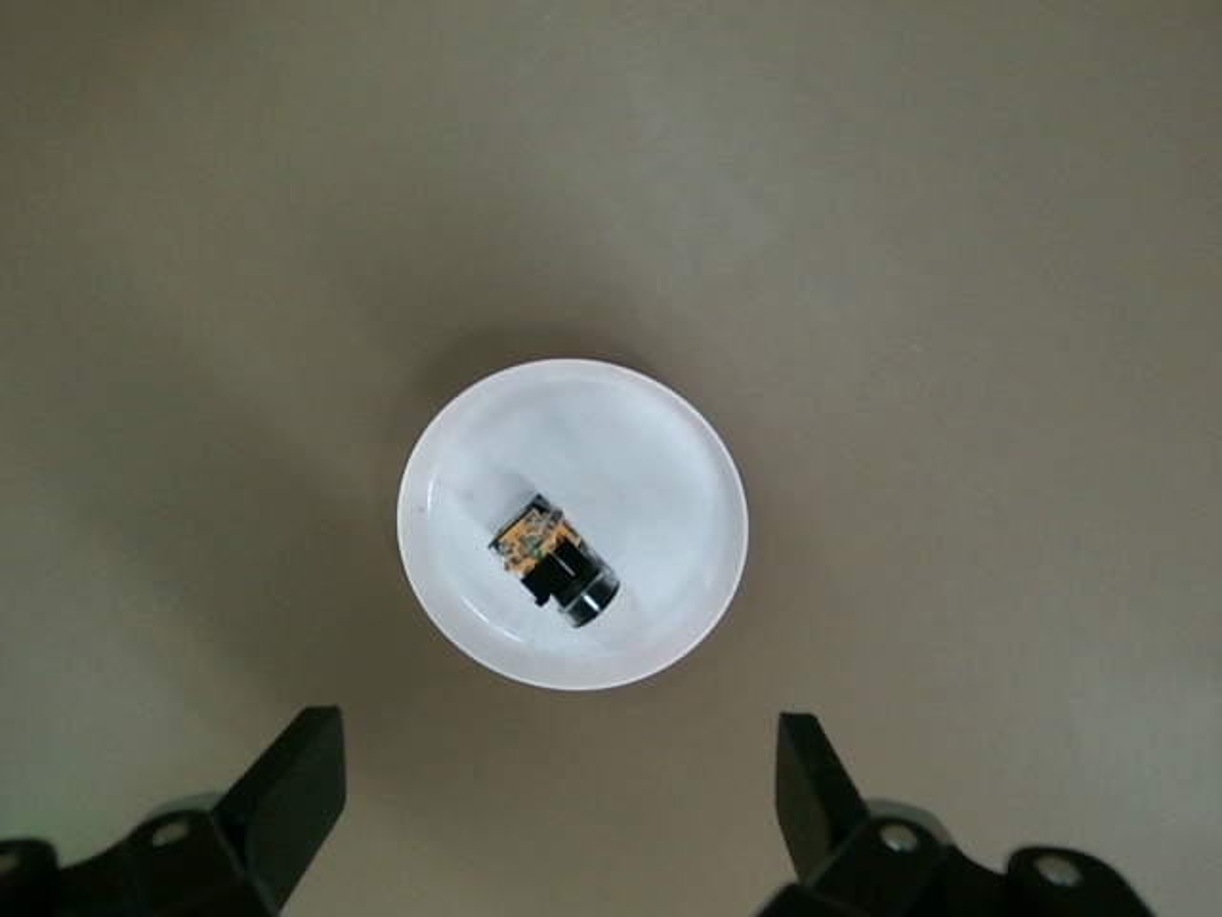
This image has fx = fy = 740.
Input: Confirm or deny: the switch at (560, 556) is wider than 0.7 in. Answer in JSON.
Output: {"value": true}
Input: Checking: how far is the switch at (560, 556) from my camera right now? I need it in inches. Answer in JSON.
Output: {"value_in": 14.9}
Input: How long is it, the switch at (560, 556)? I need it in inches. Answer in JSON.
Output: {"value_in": 2.6}
